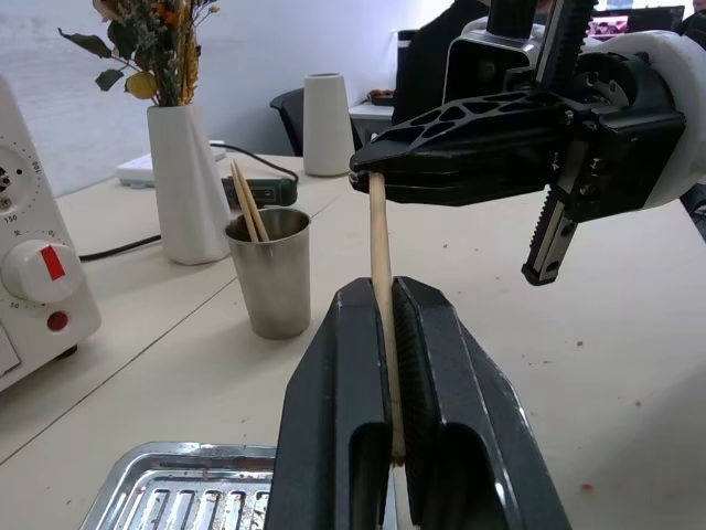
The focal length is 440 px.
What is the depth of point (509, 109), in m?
0.140
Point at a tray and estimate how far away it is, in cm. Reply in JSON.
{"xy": [166, 486], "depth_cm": 21.9}
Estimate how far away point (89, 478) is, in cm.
23.3
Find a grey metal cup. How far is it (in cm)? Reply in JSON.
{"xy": [273, 267], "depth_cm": 31.4}
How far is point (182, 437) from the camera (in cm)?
25.4
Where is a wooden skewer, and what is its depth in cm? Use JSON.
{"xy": [378, 209], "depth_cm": 12.8}
